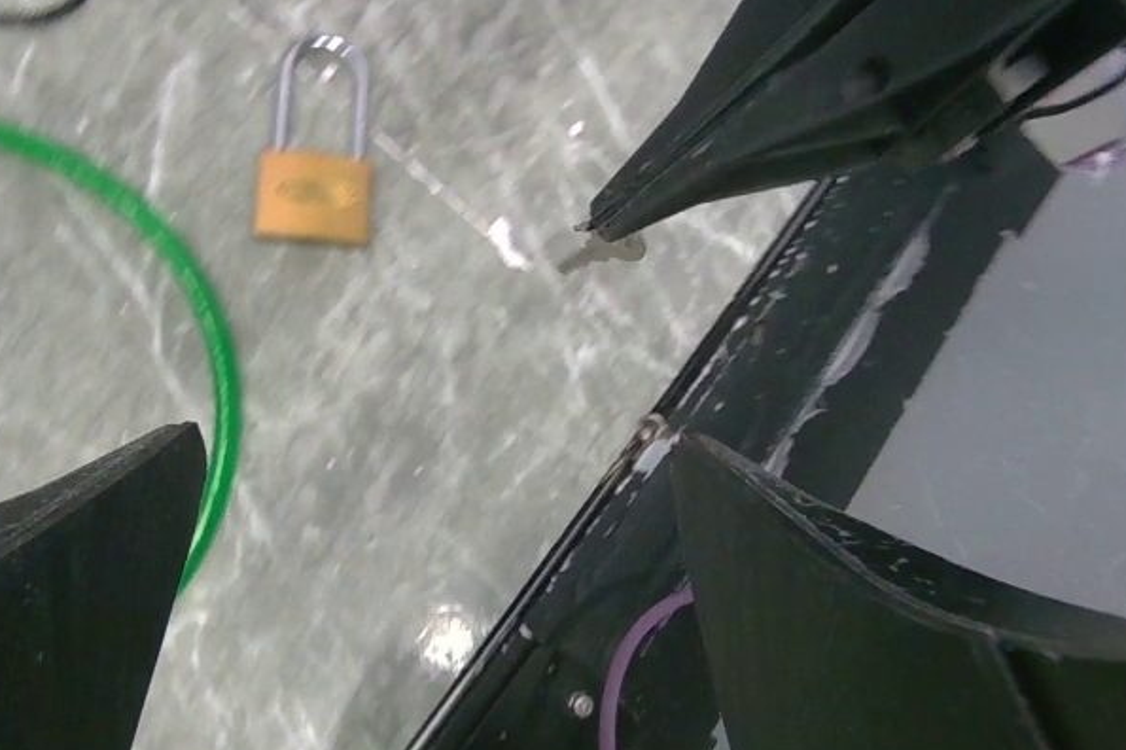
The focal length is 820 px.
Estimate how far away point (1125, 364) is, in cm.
54.0
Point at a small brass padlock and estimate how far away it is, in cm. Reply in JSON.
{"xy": [315, 186], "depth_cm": 41.4}
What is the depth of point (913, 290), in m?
0.51
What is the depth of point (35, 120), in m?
0.40
